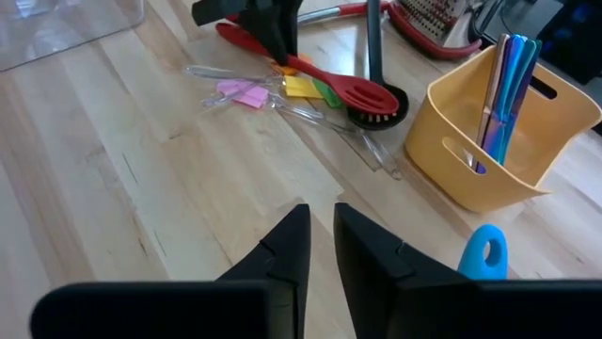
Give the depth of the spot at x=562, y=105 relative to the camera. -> about 36.7 cm
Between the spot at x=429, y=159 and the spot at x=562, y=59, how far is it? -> about 281.4 cm
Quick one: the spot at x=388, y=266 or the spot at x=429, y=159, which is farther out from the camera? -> the spot at x=429, y=159
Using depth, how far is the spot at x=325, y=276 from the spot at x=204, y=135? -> about 18.8 cm
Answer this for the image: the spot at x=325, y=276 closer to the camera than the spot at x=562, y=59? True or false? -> true
